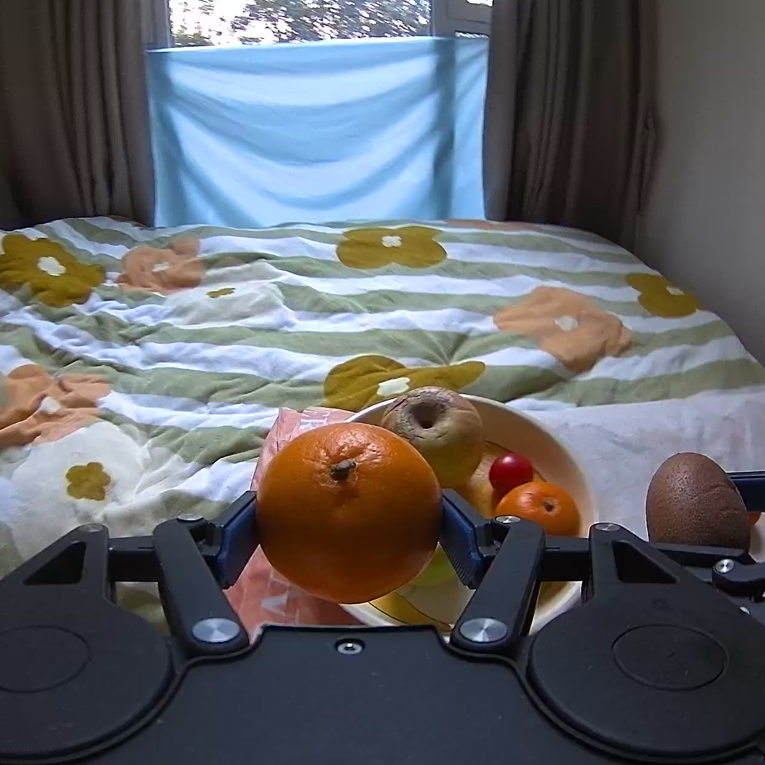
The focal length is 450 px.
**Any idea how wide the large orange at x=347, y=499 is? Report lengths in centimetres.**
5.3

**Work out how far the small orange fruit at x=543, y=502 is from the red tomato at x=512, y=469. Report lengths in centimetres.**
5.0

